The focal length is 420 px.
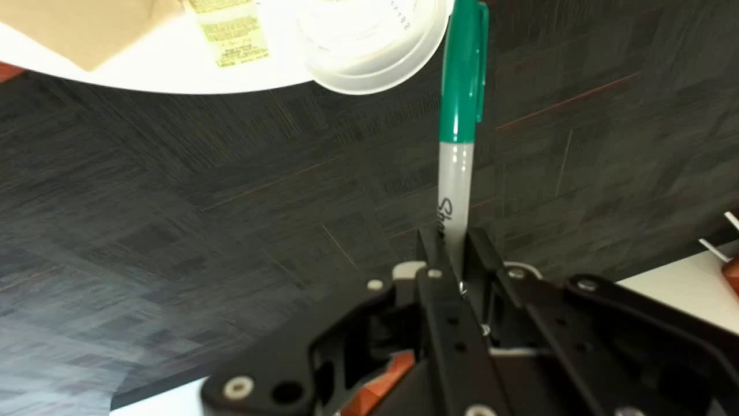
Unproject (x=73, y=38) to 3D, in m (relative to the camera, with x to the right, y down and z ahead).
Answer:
(-0.202, -0.115, 0.286)

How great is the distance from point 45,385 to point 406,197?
8.542 feet

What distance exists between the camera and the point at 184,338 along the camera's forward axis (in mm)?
2666

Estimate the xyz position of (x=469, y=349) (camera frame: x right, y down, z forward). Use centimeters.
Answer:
(2.0, 2.9, 8.8)

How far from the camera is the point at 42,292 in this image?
1844mm

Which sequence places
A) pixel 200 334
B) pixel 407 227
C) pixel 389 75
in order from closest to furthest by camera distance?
1. pixel 389 75
2. pixel 407 227
3. pixel 200 334

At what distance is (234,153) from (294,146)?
0.209 metres

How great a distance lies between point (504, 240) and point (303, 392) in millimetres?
2858

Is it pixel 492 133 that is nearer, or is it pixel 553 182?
pixel 492 133

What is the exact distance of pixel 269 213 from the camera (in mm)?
1825

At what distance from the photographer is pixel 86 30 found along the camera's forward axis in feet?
0.935

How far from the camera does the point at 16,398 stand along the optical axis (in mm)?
2737

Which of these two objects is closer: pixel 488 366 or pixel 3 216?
pixel 488 366

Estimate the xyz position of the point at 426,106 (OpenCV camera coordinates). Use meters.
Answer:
(0.196, -0.374, 1.552)

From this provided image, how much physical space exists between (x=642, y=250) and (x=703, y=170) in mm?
1301

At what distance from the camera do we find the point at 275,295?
99.18 inches

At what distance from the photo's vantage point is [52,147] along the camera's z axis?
125.6 centimetres

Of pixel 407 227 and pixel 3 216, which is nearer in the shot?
pixel 3 216

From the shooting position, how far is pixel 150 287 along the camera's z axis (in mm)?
2062

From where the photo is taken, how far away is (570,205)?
264.0 cm

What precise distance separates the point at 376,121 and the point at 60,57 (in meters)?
1.281

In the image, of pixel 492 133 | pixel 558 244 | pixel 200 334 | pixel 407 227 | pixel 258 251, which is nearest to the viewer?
pixel 492 133

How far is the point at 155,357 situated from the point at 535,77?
9.170 ft
